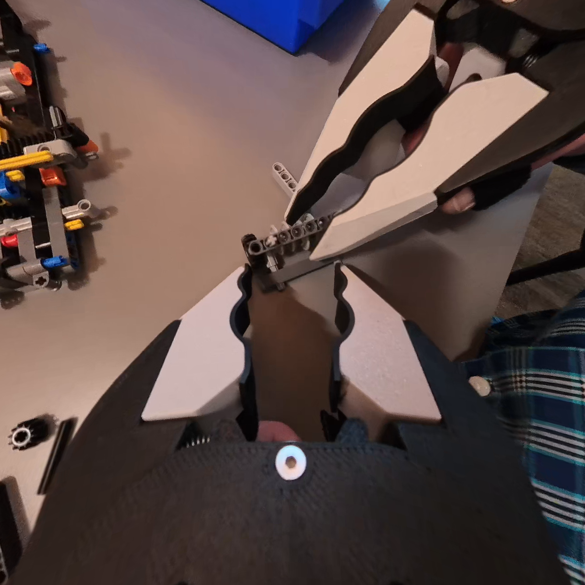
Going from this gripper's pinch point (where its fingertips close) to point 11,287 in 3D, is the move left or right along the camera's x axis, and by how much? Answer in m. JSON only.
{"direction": "left", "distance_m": 0.146}

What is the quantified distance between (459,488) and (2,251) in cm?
21.4

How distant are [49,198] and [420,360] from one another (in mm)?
202

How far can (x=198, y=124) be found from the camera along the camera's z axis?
17.5 centimetres

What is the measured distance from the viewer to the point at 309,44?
20.6 cm

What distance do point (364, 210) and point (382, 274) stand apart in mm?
66

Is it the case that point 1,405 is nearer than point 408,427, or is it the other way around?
point 408,427

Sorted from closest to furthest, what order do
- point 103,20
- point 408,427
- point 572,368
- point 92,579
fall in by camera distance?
point 92,579, point 408,427, point 572,368, point 103,20

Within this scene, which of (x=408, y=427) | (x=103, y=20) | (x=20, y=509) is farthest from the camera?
(x=103, y=20)

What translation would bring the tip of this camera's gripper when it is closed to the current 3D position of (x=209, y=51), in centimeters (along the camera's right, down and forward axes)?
(-6.5, -17.3, 4.0)

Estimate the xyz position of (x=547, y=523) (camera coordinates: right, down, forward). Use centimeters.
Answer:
(8.9, 8.1, 8.6)

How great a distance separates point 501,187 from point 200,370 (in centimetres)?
14.0

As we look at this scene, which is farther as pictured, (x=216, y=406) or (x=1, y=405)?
(x=1, y=405)

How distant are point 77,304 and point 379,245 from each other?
18.7cm

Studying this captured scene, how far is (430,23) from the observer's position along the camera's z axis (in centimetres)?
9.8

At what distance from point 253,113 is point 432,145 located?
0.143 m

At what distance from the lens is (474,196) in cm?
11.2

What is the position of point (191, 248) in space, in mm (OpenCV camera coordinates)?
(-63, -27, 153)

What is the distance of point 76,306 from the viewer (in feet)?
0.452

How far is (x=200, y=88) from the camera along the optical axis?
0.183 metres

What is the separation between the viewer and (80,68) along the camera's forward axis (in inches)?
6.88

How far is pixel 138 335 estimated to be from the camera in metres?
0.138

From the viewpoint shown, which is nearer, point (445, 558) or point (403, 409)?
point (445, 558)

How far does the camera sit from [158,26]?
0.192 meters

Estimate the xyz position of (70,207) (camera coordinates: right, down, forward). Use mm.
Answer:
(-125, -48, 138)

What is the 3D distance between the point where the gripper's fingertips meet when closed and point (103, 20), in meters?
0.242

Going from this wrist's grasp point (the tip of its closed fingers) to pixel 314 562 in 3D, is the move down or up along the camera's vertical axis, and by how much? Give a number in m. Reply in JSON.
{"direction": "down", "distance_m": 0.057}
